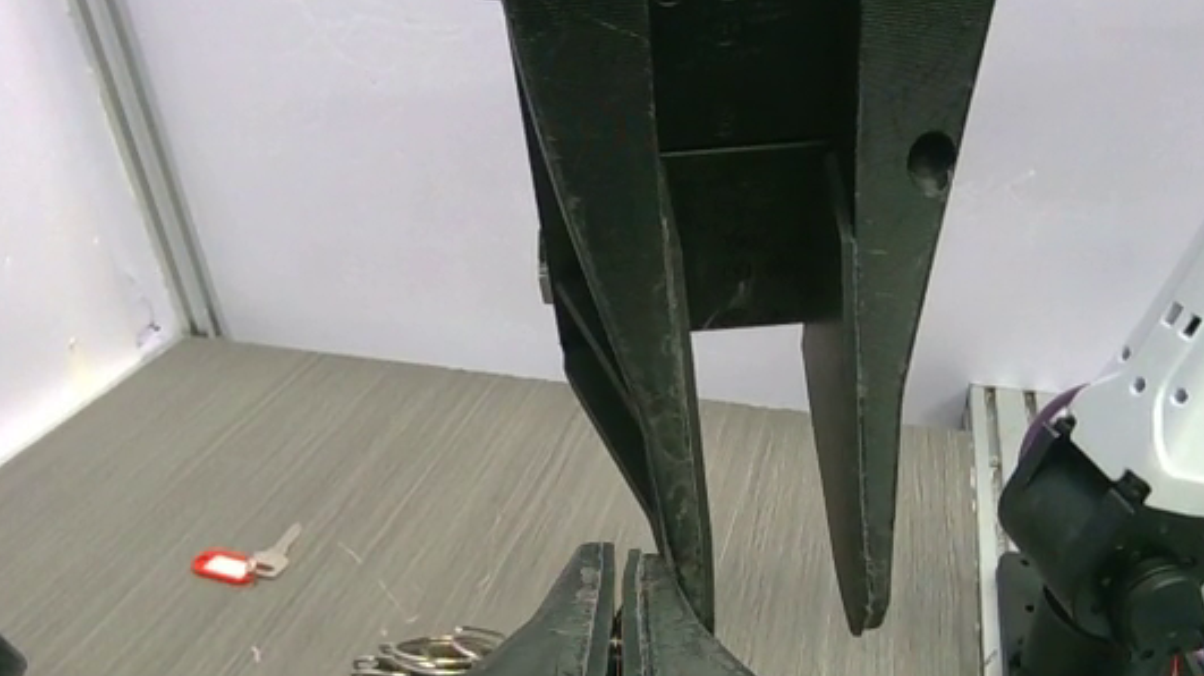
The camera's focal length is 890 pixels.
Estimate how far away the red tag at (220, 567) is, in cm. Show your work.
Real size ~ 3.9 cm
Edges: (193, 567), (252, 567)
Apparent size = 252 - 193 = 59 px
Depth = focal length * real size / apparent size = 890 * 3.9 / 59 = 58.8 cm
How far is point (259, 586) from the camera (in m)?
0.554
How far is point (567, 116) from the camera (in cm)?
13.5
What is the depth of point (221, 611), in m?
0.536
